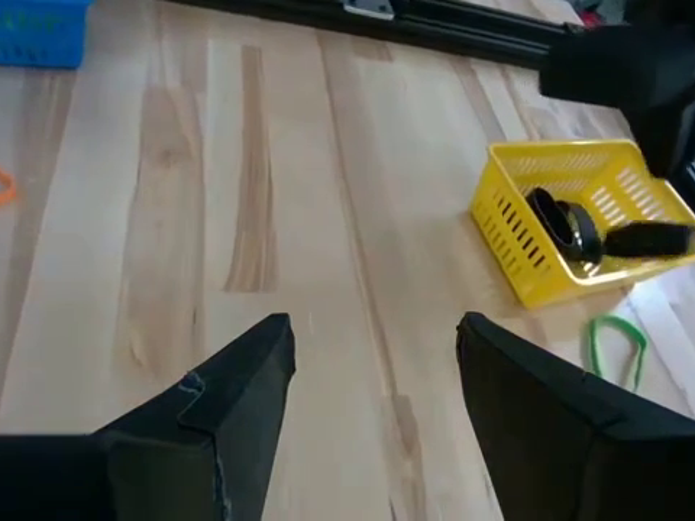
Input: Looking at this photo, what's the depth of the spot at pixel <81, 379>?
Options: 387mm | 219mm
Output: 219mm
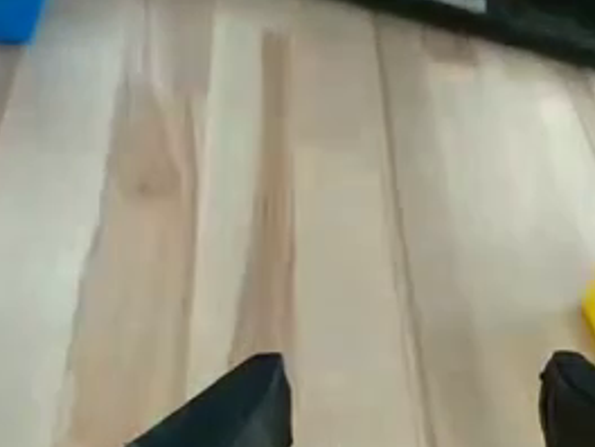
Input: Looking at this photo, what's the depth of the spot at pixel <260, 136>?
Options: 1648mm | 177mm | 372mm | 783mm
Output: 372mm
